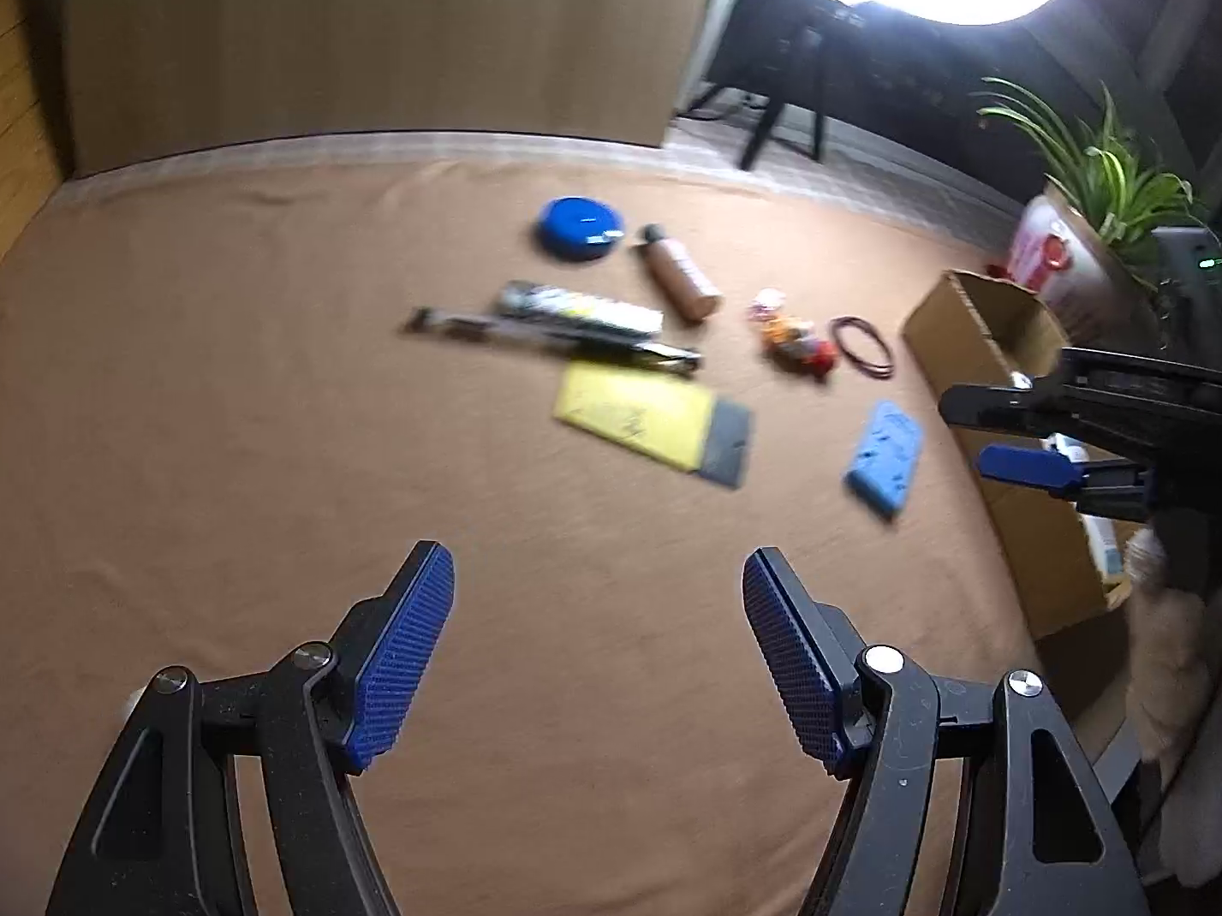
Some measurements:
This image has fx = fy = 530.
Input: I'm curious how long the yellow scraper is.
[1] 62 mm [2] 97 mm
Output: 2
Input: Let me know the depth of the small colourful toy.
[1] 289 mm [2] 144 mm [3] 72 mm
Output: 1
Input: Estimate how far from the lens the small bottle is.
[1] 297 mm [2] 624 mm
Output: 1
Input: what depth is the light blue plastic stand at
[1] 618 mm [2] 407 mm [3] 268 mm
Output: 3
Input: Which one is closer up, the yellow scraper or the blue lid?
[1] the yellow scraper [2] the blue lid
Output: 1
